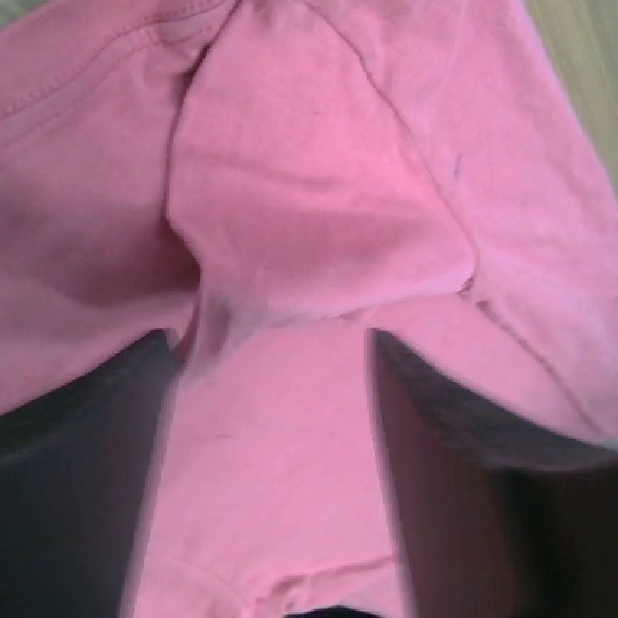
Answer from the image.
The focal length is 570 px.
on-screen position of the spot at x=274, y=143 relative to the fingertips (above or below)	above
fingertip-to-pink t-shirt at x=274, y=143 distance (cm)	9.3
